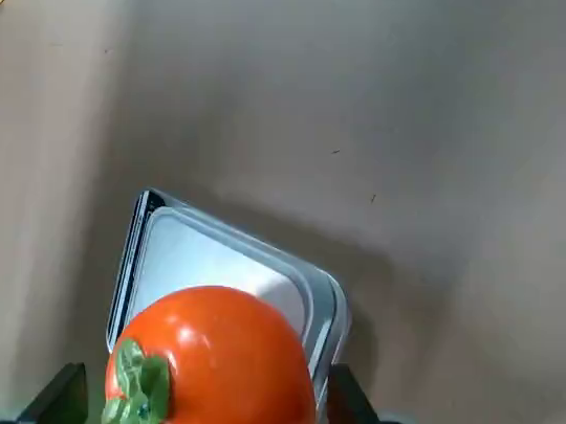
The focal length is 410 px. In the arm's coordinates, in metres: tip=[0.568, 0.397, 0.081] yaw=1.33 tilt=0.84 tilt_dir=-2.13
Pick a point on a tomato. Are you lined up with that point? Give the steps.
Tomato: at (241, 406)
Where the gripper would land, going straight down: (209, 367)
Gap right in the picture ≈ 0.021 m
Gap up in the picture ≈ -0.009 m
Picture right, in the arm's axes = (cos(yaw), sin(yaw)) = (cos(1.33), sin(1.33)) = (0.238, 0.971)
Picture up, in the arm's axes = (-sin(yaw), cos(yaw)) = (-0.971, 0.238)
Move = gap right × picture right + gap up × picture up = 0.021 × (0.238, 0.971) + (-0.009) × (-0.971, 0.238) = (0.014, 0.018) m
Target = tip + move = (0.568, 0.397) + (0.014, 0.018) = (0.582, 0.415) m
Length of the move = √(0.014² + 0.018²) = 0.023 m
Lined up (within 0.02 m)? 0.023 ≥ 0.02, so no
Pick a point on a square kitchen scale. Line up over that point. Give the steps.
Square kitchen scale: at (178, 249)
Where the gripper would land, going straight down: (209, 367)
Gap right in the picture ≈ -0.080 m
Gap up in the picture ≈ 0.050 m
Picture right, in the arm's axes = (cos(yaw), sin(yaw)) = (cos(1.33), sin(1.33)) = (0.238, 0.971)
Picture up, in the arm's axes = (-sin(yaw), cos(yaw)) = (-0.971, 0.238)
Move = gap right × picture right + gap up × picture up = -0.080 × (0.238, 0.971) + 0.050 × (-0.971, 0.238) = (-0.068, -0.066) m
Target = tip + move = (0.568, 0.397) + (-0.068, -0.066) = (0.500, 0.331) m
Length of the move = √((-0.068)² + (-0.066)²) = 0.095 m
Lined up before the move (within 0.02 m)? 0.095 ≥ 0.02, so no
